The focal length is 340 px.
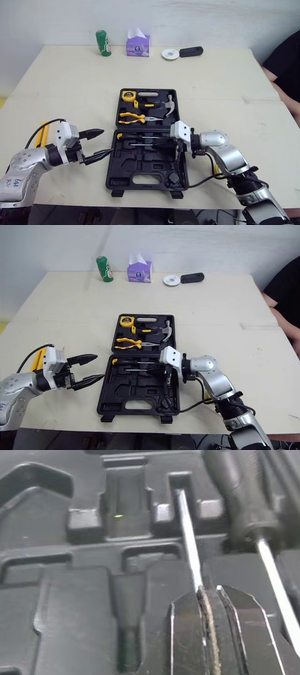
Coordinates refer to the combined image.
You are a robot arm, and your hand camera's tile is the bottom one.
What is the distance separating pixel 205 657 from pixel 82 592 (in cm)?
6.2

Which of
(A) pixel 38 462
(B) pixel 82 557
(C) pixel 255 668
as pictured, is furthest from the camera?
(A) pixel 38 462

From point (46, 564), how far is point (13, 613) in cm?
2.8

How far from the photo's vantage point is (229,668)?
63 millimetres

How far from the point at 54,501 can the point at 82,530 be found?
0.033 meters

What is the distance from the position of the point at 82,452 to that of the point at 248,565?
0.107m

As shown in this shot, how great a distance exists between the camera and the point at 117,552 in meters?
0.146

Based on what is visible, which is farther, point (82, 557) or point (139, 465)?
point (139, 465)

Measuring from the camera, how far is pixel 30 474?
0.574ft

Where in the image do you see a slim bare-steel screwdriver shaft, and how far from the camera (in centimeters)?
[188,533], 13.6 centimeters

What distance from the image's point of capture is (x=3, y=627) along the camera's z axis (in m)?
0.125

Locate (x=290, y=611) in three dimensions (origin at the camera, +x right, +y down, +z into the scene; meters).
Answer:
(0.046, 0.016, 0.107)

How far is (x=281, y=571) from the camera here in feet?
0.389

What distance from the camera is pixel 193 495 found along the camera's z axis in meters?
0.152

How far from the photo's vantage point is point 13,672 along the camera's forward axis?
11.5 cm

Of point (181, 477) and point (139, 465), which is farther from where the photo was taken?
point (139, 465)

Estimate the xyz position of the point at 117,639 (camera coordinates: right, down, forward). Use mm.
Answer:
(-10, 24, 108)

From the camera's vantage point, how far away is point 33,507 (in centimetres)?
16.9
